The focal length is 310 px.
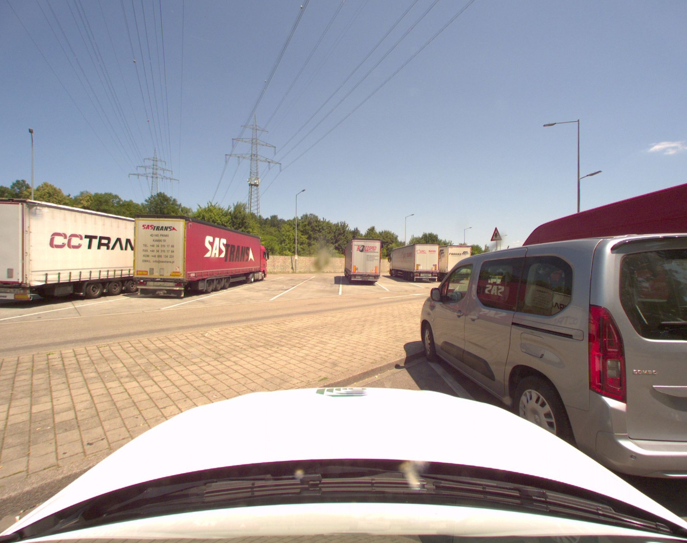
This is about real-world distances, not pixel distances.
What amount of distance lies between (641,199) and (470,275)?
274cm

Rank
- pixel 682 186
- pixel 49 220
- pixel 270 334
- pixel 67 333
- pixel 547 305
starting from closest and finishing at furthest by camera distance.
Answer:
pixel 547 305 < pixel 682 186 < pixel 270 334 < pixel 67 333 < pixel 49 220

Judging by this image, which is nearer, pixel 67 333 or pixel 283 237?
pixel 67 333

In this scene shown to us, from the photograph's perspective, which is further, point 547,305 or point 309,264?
point 309,264

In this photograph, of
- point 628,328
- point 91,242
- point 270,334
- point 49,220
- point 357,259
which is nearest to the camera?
point 628,328

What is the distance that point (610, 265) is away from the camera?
84.7 inches

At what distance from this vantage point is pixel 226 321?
908 cm

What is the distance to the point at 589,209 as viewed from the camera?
5.47 meters

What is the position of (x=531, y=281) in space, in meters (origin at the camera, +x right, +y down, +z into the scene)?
(1.70, 0.09, 2.86)

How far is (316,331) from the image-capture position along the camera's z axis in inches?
272

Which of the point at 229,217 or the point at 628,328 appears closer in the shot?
the point at 628,328

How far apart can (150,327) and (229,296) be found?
345 inches

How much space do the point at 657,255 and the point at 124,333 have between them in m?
8.97

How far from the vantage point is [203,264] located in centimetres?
1685

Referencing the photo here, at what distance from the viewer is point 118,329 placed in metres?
7.79

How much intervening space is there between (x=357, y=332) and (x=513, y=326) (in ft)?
14.5

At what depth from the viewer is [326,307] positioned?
1234 centimetres

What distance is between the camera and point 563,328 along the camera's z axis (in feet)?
7.46

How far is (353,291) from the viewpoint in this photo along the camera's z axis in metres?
21.3

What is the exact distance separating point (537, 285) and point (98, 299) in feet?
58.0

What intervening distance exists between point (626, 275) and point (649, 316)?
14.5 inches

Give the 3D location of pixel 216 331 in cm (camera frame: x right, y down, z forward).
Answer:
(-281, 130, 682)

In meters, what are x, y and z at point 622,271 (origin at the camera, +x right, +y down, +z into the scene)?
(2.08, 0.00, 2.37)
